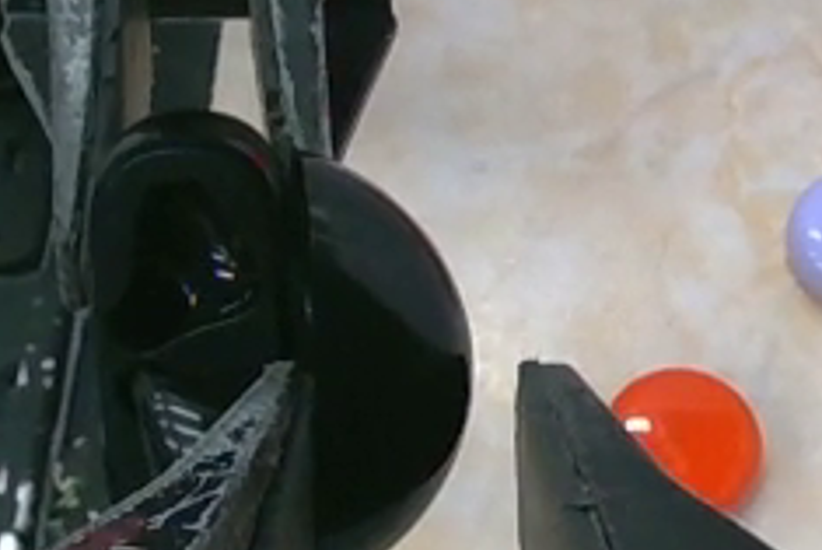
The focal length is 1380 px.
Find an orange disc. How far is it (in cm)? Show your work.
Pixel: (687, 415)
Edge pixels: (644, 375), (753, 484)
Apparent span = sqrt((753 - 644)**2 + (484 - 375)**2) = 154 px
Real span ~ 4.6 cm
Depth = focal length * real span / apparent span = 1380 * 4.6 / 154 = 41.2 cm
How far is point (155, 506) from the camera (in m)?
0.103
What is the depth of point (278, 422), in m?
0.125
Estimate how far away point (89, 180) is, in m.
0.159
